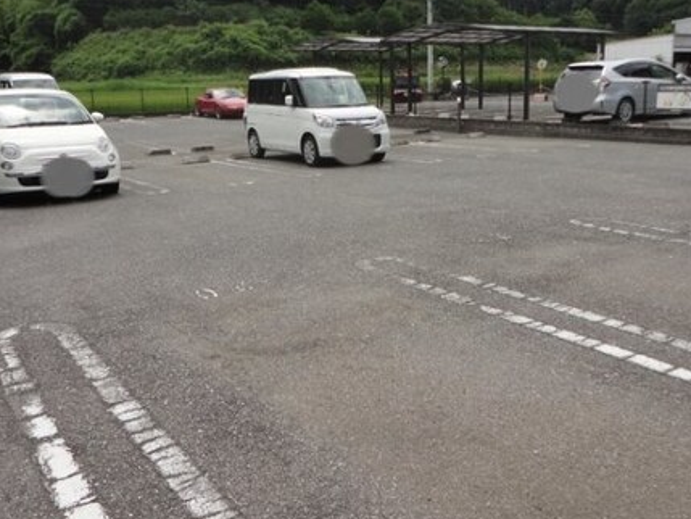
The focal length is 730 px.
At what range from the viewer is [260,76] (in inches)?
566

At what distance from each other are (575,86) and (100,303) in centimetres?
1516

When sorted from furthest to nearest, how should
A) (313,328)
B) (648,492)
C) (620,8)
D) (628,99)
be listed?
(620,8)
(628,99)
(313,328)
(648,492)

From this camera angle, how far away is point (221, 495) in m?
2.81

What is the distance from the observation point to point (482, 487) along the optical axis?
276cm

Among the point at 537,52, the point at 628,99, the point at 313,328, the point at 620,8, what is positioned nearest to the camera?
the point at 313,328

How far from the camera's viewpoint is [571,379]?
12.0 feet

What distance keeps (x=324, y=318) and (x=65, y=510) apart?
2269 millimetres

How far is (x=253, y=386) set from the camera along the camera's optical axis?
377 cm

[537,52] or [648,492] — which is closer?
[648,492]

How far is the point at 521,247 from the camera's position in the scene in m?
6.50

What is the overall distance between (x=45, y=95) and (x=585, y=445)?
9.97 metres

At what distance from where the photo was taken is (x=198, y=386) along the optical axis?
3804 mm

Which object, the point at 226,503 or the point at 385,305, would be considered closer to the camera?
the point at 226,503

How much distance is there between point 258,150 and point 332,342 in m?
11.1

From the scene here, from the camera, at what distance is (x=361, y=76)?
162ft

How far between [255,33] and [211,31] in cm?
336

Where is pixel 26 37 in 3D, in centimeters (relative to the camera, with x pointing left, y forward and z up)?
(2871, 6622, 2000)

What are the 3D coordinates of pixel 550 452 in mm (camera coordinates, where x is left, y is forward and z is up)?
(-847, 2995, -796)

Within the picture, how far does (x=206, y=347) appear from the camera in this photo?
14.3 feet

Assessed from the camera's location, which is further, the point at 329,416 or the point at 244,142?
the point at 244,142

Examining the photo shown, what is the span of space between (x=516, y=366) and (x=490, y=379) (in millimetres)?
229

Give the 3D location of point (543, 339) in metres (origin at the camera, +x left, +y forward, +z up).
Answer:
(-1.17, 4.24, -0.47)
